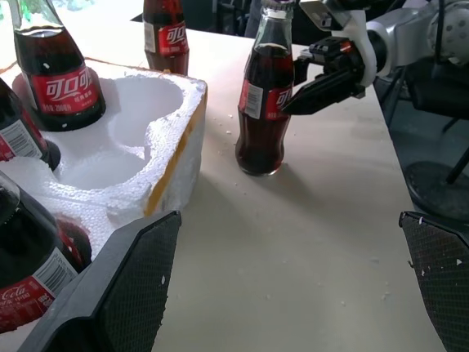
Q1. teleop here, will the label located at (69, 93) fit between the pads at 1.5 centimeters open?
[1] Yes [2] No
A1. [2]

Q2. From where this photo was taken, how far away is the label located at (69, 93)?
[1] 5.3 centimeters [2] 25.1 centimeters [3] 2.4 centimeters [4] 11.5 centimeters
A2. [2]

